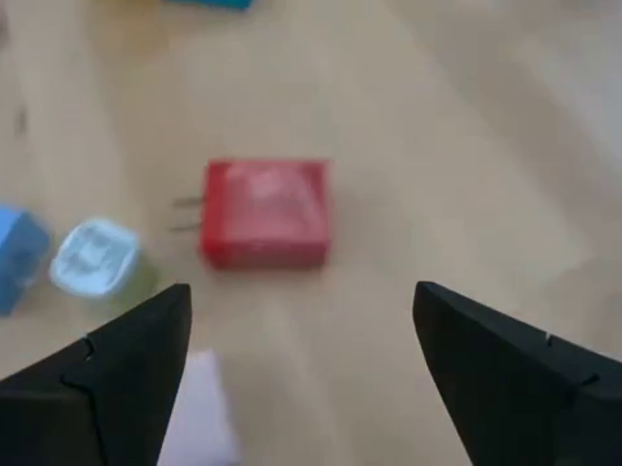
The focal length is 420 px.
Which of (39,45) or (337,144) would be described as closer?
(337,144)

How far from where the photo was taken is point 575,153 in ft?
0.763

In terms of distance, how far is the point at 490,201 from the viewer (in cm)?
21.8

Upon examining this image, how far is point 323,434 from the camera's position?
0.552 feet

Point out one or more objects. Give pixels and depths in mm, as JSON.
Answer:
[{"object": "red plug block", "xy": [267, 214], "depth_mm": 180}]

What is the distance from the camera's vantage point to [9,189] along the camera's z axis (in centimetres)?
20.7

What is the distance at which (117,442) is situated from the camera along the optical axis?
0.064 meters

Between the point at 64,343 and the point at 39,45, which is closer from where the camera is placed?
the point at 64,343

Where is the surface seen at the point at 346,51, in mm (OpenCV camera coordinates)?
(21, -111, 259)

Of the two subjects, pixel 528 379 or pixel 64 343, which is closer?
pixel 528 379

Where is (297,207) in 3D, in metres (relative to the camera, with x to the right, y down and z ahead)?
(-0.006, -0.011, 0.182)

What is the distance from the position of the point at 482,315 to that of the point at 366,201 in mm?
131

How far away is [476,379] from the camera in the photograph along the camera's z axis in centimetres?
8.4

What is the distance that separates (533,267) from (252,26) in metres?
0.212

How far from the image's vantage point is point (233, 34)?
0.262 m

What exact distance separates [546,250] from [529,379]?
0.157m

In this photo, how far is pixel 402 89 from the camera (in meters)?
0.247

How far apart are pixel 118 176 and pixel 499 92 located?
0.710 ft
